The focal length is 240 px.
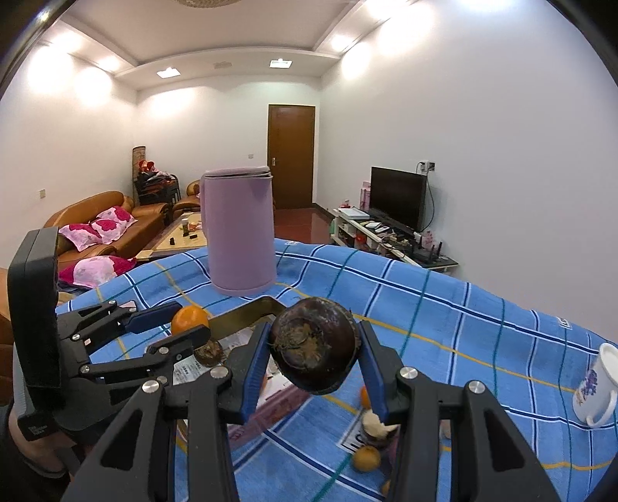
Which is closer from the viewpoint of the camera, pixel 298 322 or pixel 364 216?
pixel 298 322

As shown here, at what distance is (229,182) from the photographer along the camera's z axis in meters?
0.344

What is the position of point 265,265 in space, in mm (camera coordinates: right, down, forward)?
(-86, -1, 437)

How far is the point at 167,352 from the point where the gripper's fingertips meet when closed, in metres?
0.100

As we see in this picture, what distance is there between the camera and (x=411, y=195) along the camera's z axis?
1671 mm

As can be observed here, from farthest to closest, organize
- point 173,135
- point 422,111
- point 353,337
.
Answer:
point 173,135 > point 422,111 > point 353,337

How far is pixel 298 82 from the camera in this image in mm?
3517

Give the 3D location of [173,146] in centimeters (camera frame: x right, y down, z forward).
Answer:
(-252.8, -218.2, 337.7)

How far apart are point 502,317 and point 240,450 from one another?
16.22 inches

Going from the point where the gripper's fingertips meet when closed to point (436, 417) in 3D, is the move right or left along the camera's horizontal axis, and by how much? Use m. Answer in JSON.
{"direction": "right", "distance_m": 0.036}

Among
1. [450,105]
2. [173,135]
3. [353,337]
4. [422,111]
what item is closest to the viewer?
[353,337]

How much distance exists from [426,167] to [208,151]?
3.668 meters

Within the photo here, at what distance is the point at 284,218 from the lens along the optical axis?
12.503 ft

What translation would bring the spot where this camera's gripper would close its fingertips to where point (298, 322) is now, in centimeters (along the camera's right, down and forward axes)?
(-0.7, -1.1, -2.7)

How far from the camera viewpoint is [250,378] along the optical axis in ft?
0.257

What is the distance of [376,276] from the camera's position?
1.365 ft

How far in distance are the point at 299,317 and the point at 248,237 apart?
1.034ft

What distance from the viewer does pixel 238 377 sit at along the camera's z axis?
77 mm

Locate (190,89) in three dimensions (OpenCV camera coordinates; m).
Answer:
(-2.230, -3.243, 3.020)

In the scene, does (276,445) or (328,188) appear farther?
(328,188)

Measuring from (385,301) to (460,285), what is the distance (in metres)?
0.140

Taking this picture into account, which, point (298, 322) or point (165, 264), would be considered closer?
point (298, 322)

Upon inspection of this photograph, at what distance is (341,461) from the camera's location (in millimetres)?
166

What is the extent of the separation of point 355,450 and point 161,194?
13.656ft

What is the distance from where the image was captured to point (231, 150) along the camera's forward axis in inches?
147.70

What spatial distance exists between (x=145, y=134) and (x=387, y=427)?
5.031 metres

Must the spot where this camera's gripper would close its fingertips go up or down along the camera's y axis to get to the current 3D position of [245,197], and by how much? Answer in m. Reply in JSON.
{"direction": "up", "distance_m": 0.147}
